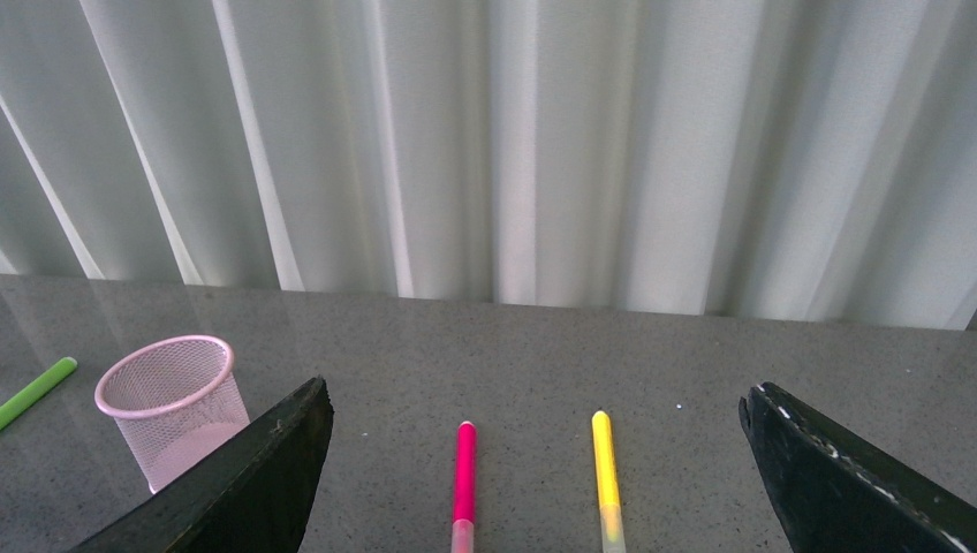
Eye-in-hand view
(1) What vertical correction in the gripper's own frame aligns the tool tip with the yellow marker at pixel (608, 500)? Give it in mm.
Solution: The gripper should go 252 mm down.
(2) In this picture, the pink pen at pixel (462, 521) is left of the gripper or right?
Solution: Left, judging by the image.
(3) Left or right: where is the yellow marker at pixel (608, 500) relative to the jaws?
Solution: My answer: right.
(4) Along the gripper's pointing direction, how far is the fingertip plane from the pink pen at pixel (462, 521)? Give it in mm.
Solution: 150 mm in the pointing direction.
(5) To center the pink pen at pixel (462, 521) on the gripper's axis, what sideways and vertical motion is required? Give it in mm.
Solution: Shift 29 mm left and 252 mm down.
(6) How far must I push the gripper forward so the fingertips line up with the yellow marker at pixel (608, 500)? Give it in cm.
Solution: Around 16.8 cm forward.
